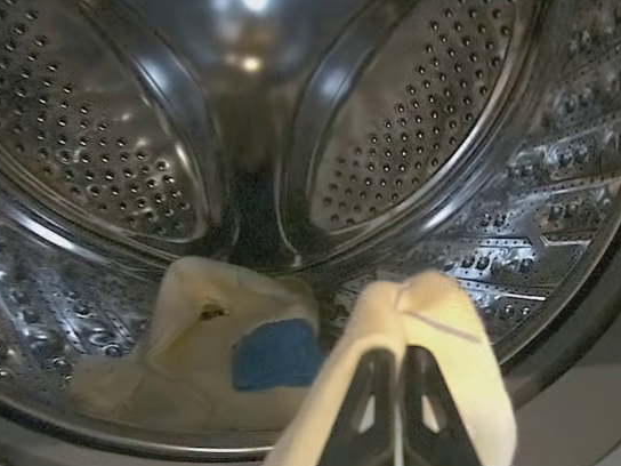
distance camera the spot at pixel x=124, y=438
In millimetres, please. 300 mm.
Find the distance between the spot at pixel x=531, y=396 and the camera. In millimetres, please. 278 mm.
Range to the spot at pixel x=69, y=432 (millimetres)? 283 mm.
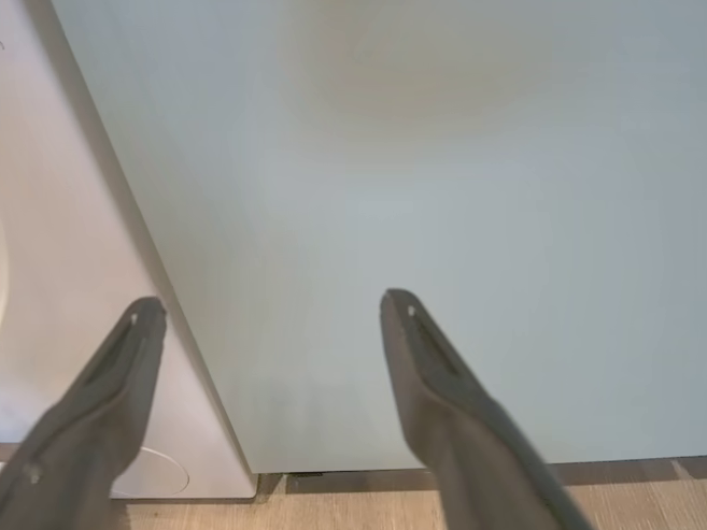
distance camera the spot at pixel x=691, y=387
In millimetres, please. 428 mm.
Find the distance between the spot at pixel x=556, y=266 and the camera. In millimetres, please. 338 mm.
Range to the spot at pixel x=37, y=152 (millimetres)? 264 mm.
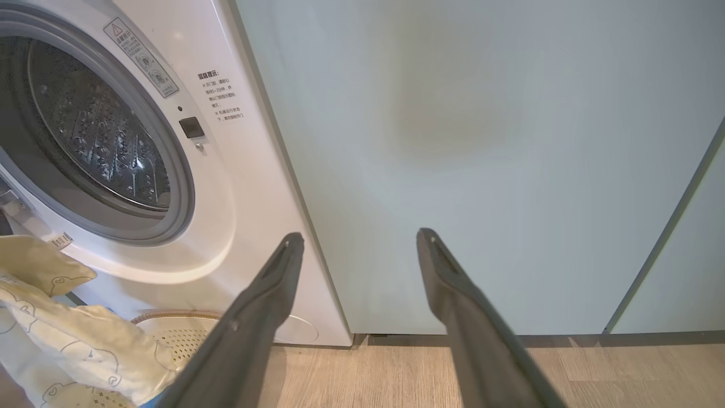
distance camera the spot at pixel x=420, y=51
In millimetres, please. 225 mm.
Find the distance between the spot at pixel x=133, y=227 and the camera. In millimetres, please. 451 mm.
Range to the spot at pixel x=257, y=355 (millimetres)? 65 mm.
